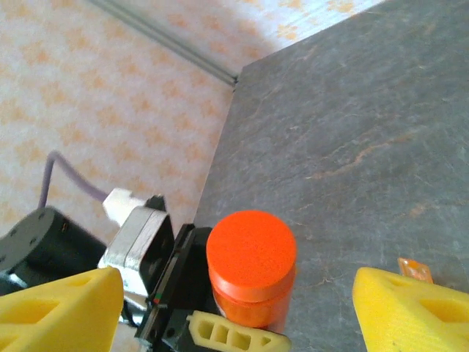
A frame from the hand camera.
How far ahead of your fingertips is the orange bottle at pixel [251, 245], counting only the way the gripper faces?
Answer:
57 mm
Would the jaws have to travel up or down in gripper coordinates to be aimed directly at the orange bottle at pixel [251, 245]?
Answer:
down
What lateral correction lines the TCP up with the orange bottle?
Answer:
8 mm to the right
